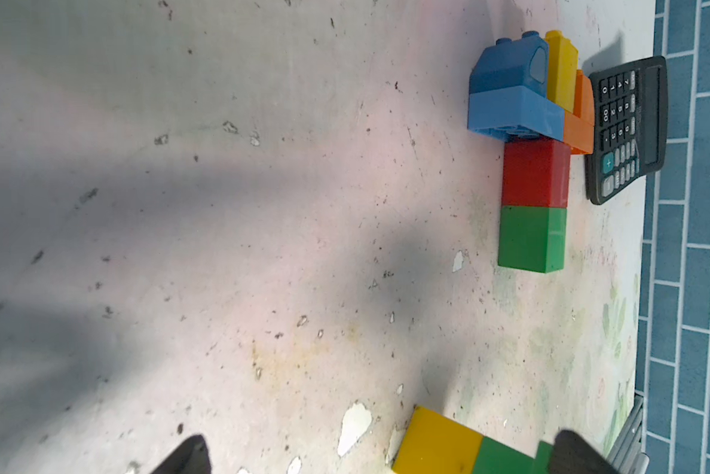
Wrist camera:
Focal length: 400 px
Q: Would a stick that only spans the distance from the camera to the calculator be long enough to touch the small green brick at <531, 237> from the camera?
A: yes
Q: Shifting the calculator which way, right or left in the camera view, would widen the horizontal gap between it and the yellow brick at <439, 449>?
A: right
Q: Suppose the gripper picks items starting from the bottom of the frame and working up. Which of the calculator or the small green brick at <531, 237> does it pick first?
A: the small green brick
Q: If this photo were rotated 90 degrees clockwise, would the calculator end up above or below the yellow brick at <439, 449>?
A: below
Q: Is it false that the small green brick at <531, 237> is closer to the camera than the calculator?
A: no
